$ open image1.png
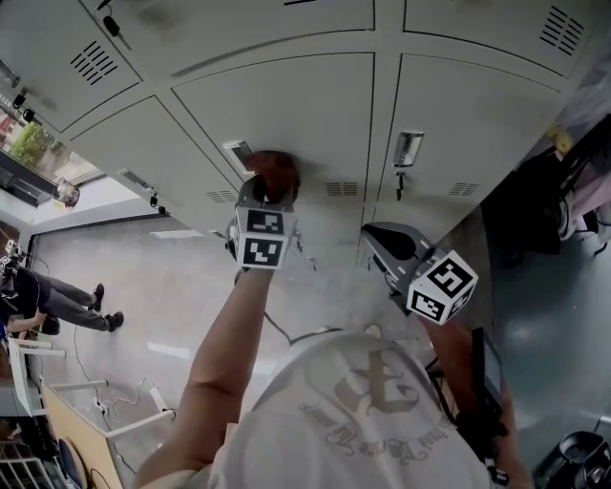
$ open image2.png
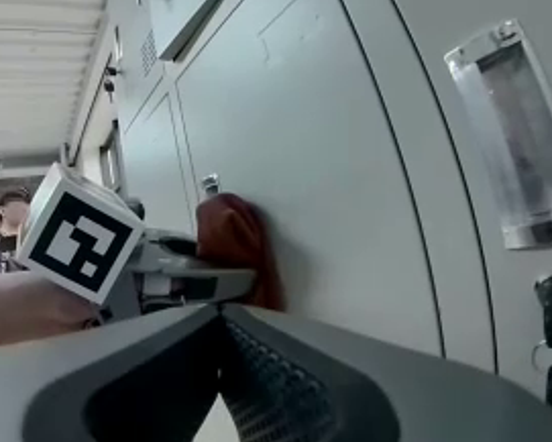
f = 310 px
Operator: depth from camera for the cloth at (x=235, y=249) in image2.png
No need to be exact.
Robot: 10 inches.
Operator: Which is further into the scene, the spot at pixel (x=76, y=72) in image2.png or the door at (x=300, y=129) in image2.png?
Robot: The spot at pixel (x=76, y=72) in image2.png.
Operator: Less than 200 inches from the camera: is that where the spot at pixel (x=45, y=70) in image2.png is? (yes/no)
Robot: Yes.
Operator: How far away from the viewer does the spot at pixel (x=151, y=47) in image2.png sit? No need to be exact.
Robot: 16 inches.
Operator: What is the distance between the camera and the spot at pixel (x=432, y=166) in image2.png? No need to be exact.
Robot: 7 inches.
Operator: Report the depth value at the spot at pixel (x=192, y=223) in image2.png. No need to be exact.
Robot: 16 inches.
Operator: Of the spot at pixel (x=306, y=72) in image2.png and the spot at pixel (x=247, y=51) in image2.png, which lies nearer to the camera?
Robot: The spot at pixel (x=306, y=72) in image2.png.
